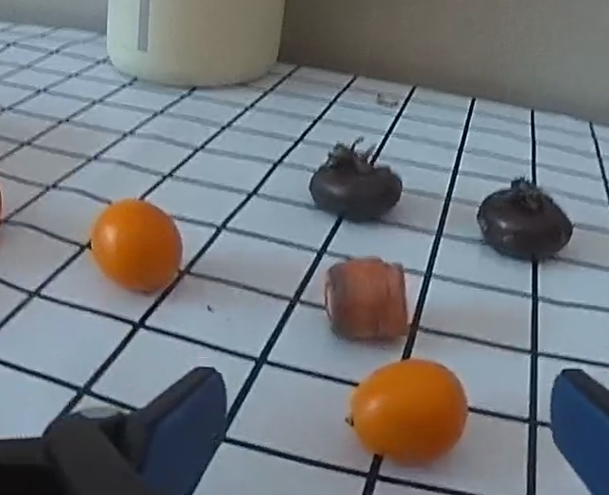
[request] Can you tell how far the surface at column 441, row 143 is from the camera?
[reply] About 44.2 cm
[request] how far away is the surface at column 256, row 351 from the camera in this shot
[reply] About 24.6 cm
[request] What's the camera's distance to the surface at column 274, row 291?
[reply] About 28.1 cm
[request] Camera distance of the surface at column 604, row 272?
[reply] About 31.4 cm
